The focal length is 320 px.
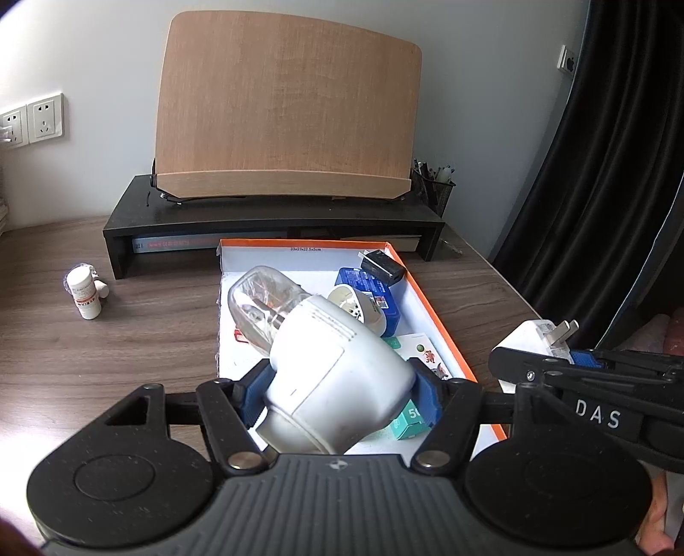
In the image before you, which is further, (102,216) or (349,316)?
(102,216)

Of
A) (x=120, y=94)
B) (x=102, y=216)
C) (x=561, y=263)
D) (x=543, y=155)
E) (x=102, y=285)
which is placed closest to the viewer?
(x=102, y=285)

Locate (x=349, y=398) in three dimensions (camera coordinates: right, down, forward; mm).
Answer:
(4, 38, 109)

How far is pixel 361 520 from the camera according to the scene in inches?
1.72

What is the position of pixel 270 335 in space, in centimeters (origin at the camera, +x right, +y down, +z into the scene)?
(-3.0, 1.9, 13.4)

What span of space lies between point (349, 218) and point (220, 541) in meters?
0.41

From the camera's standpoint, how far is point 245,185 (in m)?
0.40

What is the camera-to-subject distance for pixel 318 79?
1.235 ft

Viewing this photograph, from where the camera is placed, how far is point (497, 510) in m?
0.04

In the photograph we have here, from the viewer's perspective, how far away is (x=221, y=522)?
40 millimetres

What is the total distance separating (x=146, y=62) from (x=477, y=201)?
2.674 feet

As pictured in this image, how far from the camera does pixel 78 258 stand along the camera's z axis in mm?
361

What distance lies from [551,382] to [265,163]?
1.355ft

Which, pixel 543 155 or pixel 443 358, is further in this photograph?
pixel 543 155

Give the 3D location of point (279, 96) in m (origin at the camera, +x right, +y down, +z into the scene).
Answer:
(-0.082, -0.265, 0.371)

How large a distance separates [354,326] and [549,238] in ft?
2.70

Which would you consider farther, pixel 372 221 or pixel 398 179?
pixel 398 179

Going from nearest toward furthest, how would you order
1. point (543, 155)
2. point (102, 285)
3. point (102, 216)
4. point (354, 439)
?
point (354, 439)
point (102, 285)
point (102, 216)
point (543, 155)

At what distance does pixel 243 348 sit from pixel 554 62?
96.9 cm

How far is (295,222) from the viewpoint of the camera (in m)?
0.40

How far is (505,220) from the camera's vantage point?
0.85m

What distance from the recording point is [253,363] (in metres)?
0.30

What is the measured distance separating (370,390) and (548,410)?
63mm
